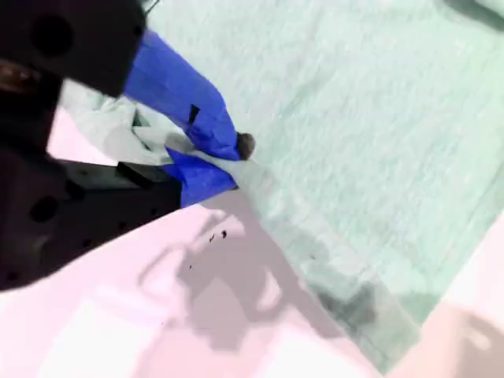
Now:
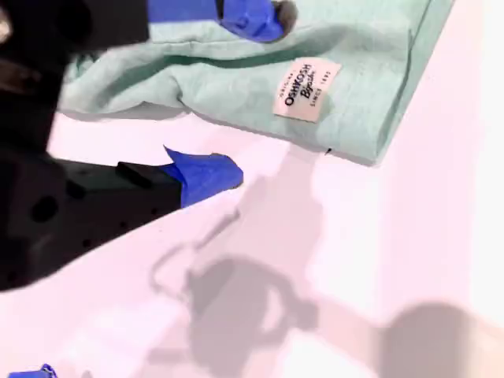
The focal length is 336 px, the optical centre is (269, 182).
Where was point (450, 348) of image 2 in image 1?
out of view
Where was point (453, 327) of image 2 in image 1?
out of view
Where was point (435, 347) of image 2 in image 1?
out of view
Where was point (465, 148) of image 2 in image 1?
out of view
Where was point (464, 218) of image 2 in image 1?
out of view
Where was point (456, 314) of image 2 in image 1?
out of view
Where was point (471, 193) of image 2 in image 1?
out of view
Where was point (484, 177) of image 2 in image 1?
out of view
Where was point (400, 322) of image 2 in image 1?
out of view
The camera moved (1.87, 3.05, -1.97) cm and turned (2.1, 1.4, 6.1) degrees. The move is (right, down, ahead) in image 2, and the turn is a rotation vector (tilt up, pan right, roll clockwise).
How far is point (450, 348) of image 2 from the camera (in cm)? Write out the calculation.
Same point in image 1: out of view, so can't triangulate
Estimated depth ≈ 10.7 cm
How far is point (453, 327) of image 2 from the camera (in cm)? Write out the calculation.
Same point in image 1: out of view, so can't triangulate
Estimated depth ≈ 10.7 cm
